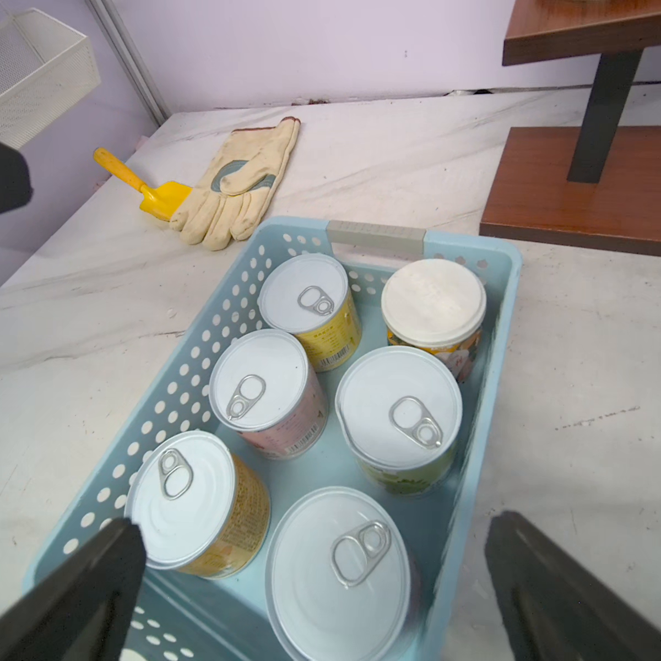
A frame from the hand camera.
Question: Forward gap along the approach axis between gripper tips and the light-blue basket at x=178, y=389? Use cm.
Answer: 16.3

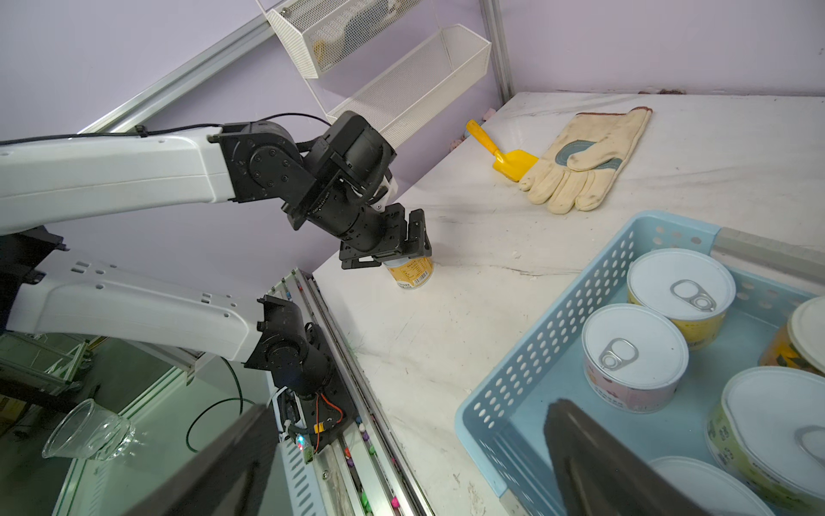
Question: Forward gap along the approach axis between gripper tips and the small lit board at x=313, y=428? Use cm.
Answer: 19.1

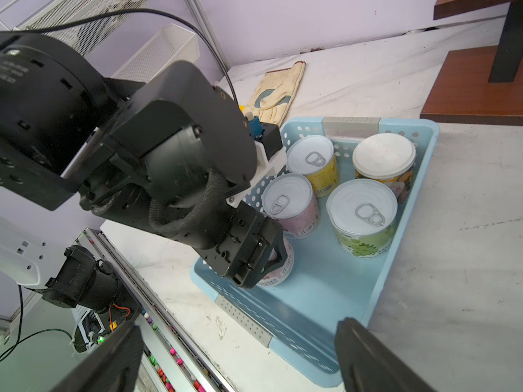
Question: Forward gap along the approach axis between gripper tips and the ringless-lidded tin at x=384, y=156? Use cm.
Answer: 21.4

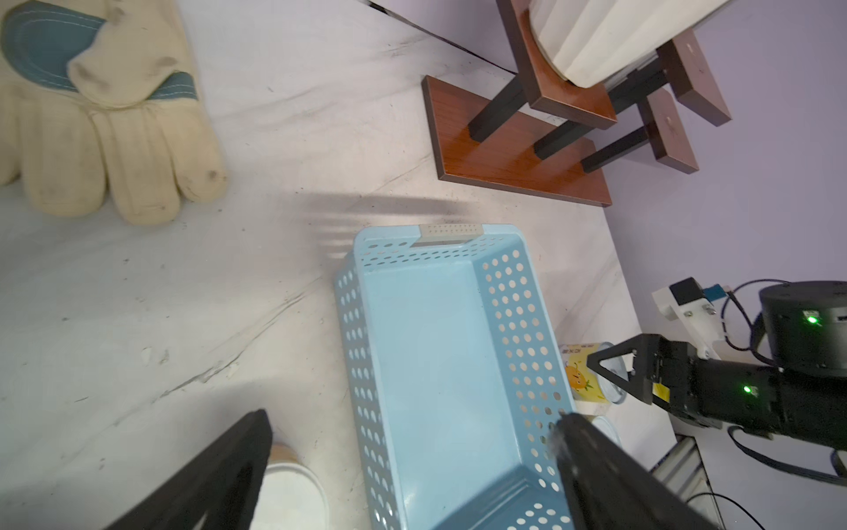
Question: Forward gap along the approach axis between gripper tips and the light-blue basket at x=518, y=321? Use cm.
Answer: 21.9

